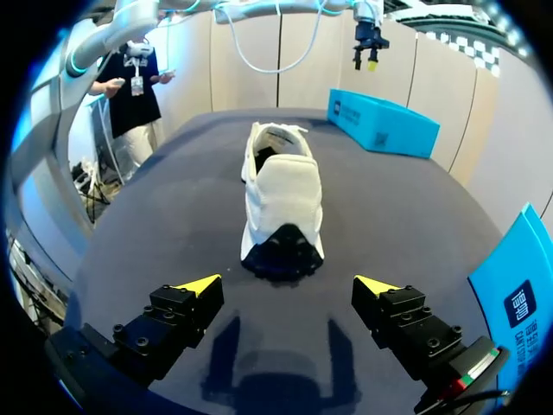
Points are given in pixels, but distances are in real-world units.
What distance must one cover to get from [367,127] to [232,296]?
502 mm

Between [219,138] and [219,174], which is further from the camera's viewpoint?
[219,138]

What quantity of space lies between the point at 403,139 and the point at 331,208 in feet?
1.298

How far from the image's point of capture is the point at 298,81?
4.528 feet

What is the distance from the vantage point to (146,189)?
29.1 cm

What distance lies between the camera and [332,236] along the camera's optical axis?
9.08 inches

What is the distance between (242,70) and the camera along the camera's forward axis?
130.7 centimetres

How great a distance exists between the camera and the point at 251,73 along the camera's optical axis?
4.304 feet

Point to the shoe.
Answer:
[281, 203]

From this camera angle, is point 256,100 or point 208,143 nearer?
point 208,143

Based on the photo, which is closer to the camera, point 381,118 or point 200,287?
point 200,287

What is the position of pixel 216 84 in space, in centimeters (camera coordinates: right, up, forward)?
(-75.9, 134.9, 145.4)

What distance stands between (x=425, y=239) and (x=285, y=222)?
24.2 cm

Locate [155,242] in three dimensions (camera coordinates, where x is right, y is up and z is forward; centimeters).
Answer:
(-18.7, -4.2, 20.2)

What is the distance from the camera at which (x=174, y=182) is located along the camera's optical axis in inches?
12.14

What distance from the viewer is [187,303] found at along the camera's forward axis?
69mm

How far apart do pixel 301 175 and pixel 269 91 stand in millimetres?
1709

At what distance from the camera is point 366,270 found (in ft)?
0.634
